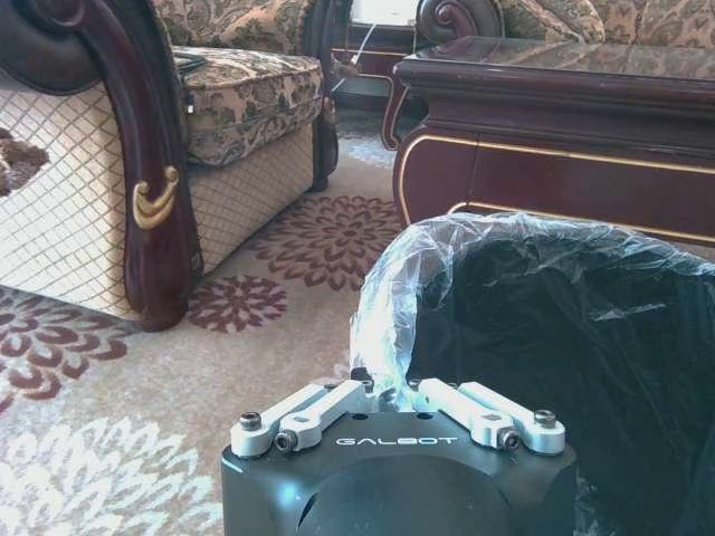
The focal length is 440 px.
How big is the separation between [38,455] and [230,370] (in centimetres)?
29.2

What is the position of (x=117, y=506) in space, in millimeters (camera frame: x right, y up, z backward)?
(-312, -301, -564)

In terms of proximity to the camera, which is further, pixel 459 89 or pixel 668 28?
pixel 668 28

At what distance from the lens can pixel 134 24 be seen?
2.055 ft

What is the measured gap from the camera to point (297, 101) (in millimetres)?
1052

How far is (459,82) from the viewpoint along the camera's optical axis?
56.0cm

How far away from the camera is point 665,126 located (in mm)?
530

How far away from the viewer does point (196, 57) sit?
885 millimetres

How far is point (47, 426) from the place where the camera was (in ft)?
2.169

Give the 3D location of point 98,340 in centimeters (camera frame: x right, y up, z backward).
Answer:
(-49.6, -12.6, -83.2)

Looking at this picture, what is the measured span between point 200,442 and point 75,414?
21.2cm

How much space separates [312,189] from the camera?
1.488 meters

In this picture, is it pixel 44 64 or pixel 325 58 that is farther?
pixel 325 58

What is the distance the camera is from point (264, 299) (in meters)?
0.966

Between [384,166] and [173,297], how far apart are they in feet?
3.755

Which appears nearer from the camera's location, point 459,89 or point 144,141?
point 459,89

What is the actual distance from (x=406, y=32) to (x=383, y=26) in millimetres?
94

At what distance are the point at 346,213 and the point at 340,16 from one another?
59.3 cm

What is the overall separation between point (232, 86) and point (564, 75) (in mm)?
588

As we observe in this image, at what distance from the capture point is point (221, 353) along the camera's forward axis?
817 mm

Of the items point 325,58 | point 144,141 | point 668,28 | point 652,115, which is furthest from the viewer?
point 668,28

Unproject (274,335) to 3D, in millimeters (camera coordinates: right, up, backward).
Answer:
(-167, -122, -867)

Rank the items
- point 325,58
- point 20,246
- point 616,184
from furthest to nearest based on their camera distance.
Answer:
1. point 325,58
2. point 20,246
3. point 616,184
